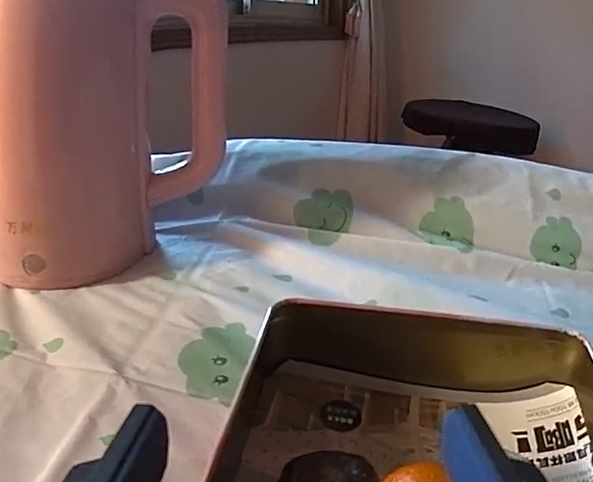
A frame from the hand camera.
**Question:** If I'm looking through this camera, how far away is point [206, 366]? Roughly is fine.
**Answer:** Approx. 25 cm

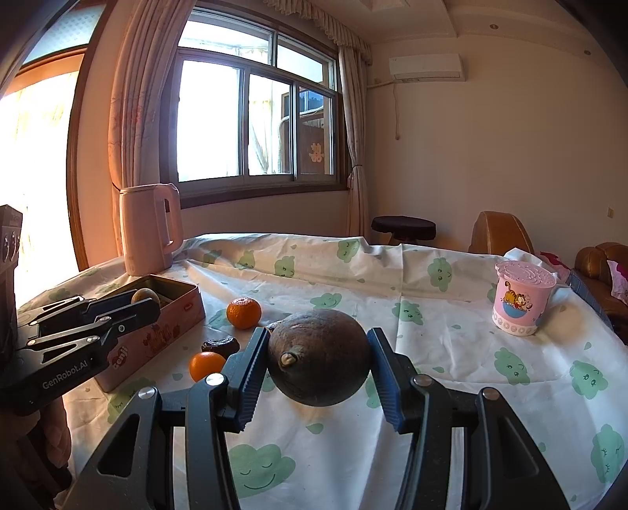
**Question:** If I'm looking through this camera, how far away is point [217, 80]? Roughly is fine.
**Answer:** Approx. 114 cm

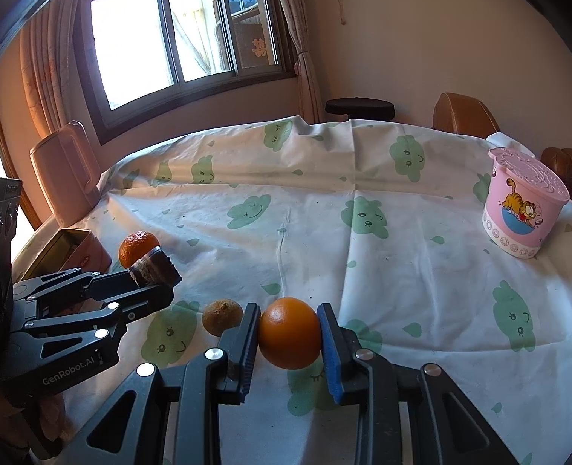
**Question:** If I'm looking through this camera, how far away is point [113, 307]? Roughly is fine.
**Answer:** Approx. 10 cm

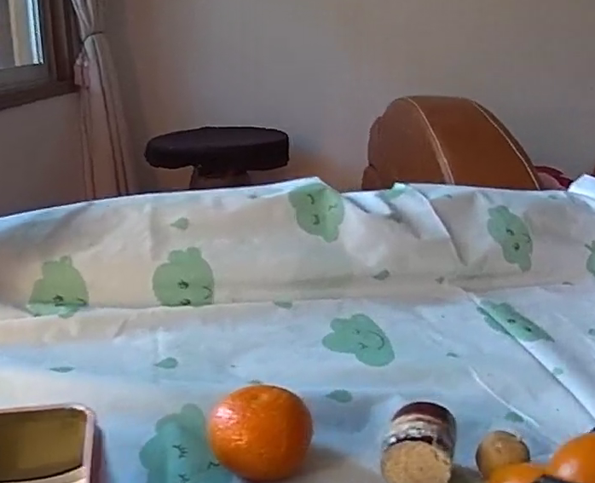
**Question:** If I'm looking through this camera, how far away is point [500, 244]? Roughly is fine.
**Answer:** Approx. 43 cm

